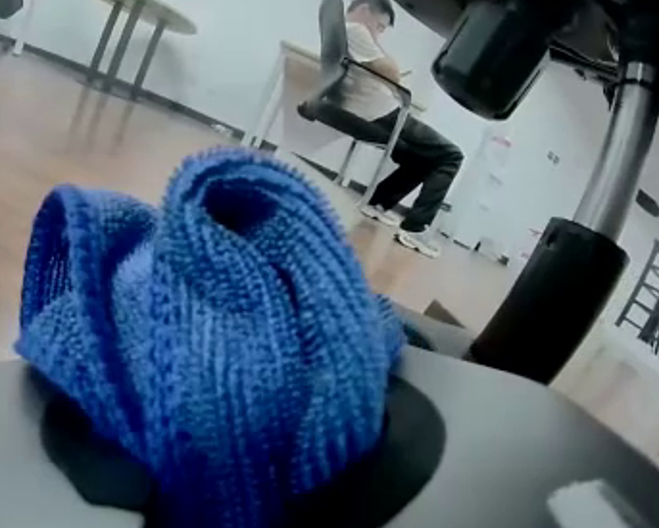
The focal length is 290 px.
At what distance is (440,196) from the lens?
1.487 meters

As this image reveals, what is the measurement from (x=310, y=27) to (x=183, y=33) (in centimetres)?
117.6

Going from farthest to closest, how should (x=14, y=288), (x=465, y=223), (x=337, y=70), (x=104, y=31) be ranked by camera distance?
(x=465, y=223), (x=104, y=31), (x=337, y=70), (x=14, y=288)

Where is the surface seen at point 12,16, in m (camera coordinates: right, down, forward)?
(-2.782, -2.076, 0.950)

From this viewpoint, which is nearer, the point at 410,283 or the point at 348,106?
the point at 410,283

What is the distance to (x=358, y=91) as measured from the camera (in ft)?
3.864

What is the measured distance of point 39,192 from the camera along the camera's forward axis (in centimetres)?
30.6

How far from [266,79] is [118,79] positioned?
1.367 metres

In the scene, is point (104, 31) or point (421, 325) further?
point (104, 31)

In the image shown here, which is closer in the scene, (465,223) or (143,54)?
(143,54)

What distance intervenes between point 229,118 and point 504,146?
268.1 centimetres

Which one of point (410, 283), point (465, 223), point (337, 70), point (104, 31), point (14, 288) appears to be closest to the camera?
point (14, 288)

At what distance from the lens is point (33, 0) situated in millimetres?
967

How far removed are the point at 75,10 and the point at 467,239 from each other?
4410 millimetres

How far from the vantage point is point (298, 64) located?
1629 mm

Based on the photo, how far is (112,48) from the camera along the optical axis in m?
1.511

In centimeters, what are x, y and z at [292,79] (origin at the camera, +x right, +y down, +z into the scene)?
(-23.9, -149.2, 206.6)

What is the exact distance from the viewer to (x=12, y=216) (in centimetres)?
23.6

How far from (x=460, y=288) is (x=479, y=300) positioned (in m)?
0.080

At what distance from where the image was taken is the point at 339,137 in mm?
2524

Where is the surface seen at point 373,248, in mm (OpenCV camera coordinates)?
(159, -52, 1084)

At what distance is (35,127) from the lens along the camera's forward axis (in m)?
0.460

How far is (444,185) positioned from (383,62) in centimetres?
68.1
